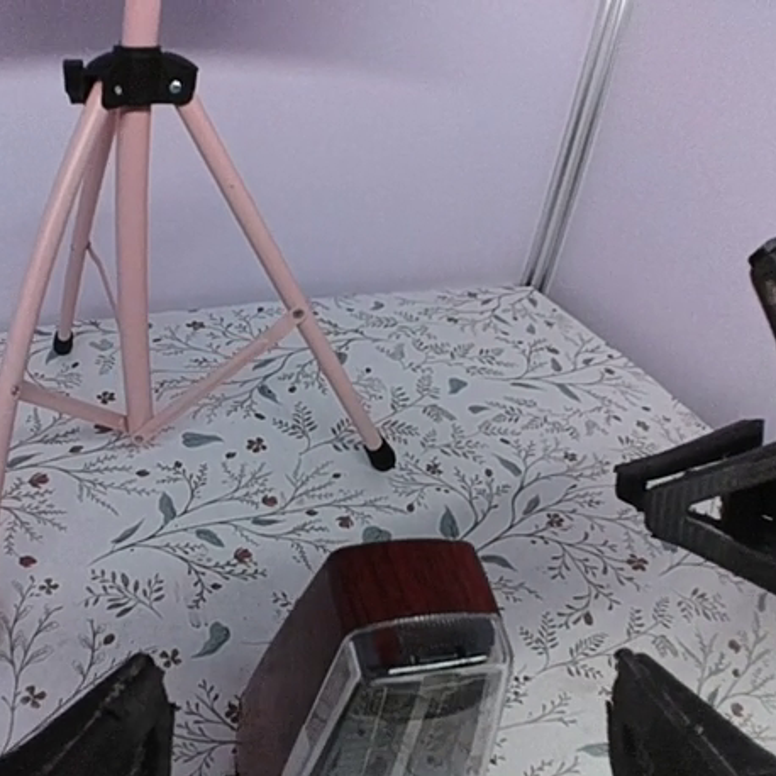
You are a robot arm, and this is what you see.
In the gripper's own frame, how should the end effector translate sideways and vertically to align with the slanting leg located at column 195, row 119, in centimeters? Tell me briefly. Move 10.1 cm left and 10.4 cm up.
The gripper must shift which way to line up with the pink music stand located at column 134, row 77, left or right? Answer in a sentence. The pink music stand located at column 134, row 77 is positioned to the gripper's left.
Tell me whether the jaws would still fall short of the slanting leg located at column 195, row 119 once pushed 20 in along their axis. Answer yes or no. No.
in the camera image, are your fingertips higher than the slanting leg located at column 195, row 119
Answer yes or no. No.
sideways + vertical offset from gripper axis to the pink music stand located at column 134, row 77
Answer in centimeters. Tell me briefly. Go 12.4 cm left and 12.8 cm up.
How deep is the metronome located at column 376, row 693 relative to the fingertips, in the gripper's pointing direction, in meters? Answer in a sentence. Along the tool axis, the metronome located at column 376, row 693 sits beyond the tool tip by 0.013 m.
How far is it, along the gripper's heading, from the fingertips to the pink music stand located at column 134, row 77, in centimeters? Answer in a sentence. The along-axis distance from the fingertips to the pink music stand located at column 134, row 77 works out to 21.5 cm.
